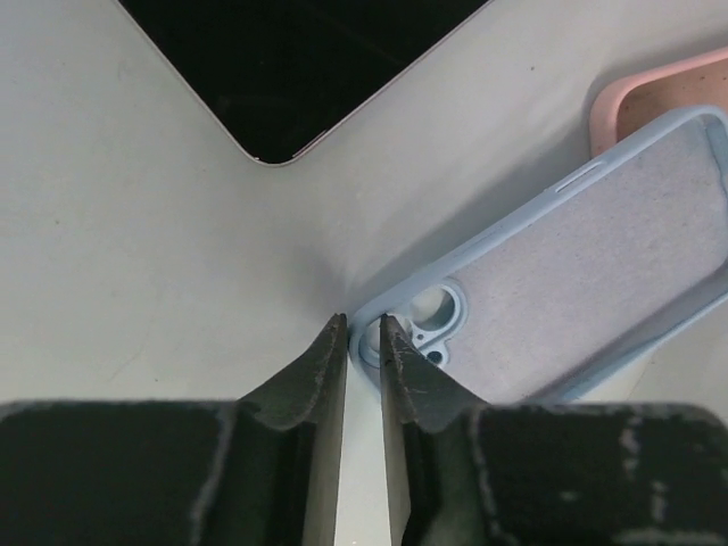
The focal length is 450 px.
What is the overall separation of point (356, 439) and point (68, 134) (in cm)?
13.6

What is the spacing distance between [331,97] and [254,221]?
1.72 inches

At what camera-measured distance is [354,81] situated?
0.421ft

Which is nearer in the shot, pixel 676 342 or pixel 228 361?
pixel 228 361

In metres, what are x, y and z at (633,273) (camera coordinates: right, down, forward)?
(0.103, -0.001, 0.172)

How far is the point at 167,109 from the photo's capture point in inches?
4.82

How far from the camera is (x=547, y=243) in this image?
0.161 m

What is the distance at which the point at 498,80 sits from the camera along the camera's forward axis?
0.487ft

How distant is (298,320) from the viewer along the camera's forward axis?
0.150 metres

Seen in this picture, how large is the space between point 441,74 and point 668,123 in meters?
0.082

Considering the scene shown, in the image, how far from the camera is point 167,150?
0.411 ft

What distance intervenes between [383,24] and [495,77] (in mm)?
44

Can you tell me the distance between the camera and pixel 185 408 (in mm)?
35

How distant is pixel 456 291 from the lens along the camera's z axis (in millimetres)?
158

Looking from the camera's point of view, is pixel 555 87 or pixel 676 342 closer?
pixel 555 87

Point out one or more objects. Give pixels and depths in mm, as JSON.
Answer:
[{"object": "pale blue case", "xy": [592, 256], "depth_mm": 166}, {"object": "worktop", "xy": [138, 228], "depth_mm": 128}]

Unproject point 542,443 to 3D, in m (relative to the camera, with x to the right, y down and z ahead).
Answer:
(0.013, 0.012, 0.033)

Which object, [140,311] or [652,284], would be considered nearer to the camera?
[140,311]
